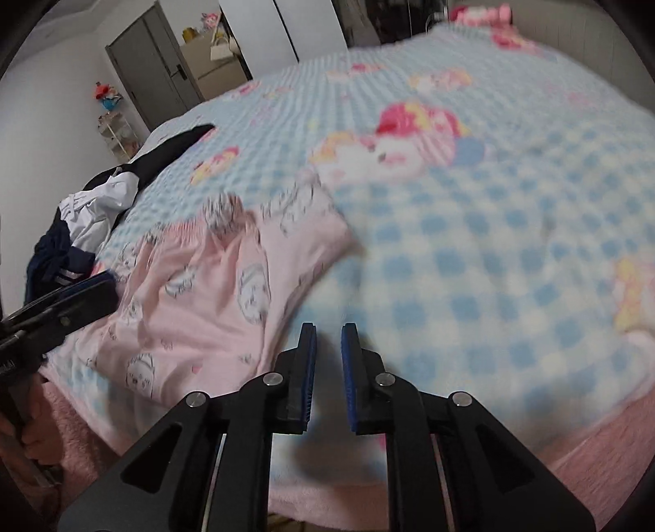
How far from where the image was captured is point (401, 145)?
240mm

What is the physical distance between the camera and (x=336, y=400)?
4.21 inches

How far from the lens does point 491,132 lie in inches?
8.86

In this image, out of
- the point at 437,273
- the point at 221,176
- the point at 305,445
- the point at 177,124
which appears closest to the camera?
the point at 305,445

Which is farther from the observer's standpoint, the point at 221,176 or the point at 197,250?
the point at 221,176

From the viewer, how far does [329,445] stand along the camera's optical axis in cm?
9.6

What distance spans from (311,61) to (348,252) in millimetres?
1234

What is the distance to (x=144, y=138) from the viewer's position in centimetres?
210.6

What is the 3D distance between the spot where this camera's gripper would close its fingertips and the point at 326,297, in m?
0.020

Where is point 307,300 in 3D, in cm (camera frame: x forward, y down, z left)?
(13.8, 1.9, 1.0)

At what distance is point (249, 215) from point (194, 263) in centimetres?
6.3

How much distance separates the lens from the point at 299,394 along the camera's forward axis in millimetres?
73

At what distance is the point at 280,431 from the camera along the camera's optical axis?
0.064 m

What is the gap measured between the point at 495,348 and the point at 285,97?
75.3 centimetres

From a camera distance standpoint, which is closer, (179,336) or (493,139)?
(179,336)

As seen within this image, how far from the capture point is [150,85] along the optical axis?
176.5cm

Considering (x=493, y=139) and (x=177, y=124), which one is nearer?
(x=493, y=139)

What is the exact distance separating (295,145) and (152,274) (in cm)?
25.4

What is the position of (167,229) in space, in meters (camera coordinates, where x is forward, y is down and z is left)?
(0.220, -0.037, 0.163)

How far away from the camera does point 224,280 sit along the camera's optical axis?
17.4 cm

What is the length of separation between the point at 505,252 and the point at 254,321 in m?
0.154

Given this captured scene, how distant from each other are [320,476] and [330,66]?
107.3 cm

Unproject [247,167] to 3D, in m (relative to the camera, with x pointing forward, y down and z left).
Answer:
(0.321, -0.137, 0.109)

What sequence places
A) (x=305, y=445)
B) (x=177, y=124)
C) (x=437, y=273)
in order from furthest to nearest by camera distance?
(x=177, y=124), (x=437, y=273), (x=305, y=445)

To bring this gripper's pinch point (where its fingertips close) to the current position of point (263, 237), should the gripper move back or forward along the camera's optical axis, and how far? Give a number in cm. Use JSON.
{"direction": "forward", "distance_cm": 5.3}

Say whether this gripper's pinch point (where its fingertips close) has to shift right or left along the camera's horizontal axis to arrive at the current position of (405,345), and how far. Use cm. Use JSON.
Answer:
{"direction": "right", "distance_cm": 3.7}

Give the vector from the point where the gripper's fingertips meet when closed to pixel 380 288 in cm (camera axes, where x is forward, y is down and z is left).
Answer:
(0.4, -2.4, -2.8)
